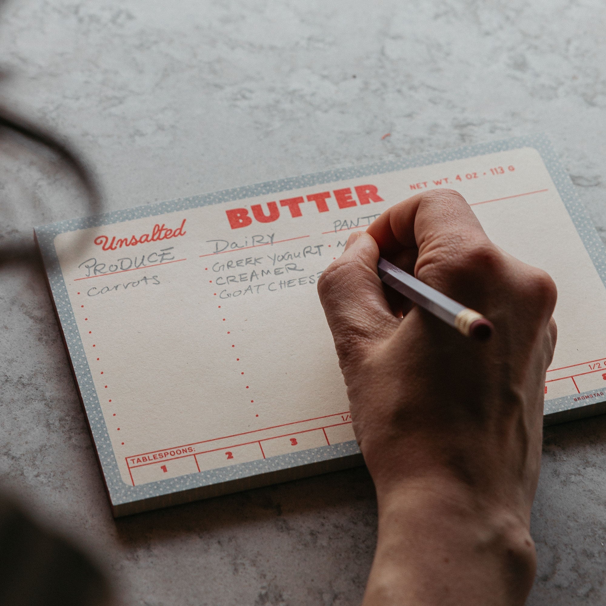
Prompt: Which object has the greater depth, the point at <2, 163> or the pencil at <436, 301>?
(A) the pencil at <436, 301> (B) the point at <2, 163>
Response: (B) the point at <2, 163>

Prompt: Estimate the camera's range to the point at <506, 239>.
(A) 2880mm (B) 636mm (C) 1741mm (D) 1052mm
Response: (B) 636mm

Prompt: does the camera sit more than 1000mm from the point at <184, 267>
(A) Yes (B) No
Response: (B) No

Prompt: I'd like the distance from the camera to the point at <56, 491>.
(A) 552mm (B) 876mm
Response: (A) 552mm

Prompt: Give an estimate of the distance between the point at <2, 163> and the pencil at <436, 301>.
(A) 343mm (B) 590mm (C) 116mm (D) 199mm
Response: (A) 343mm

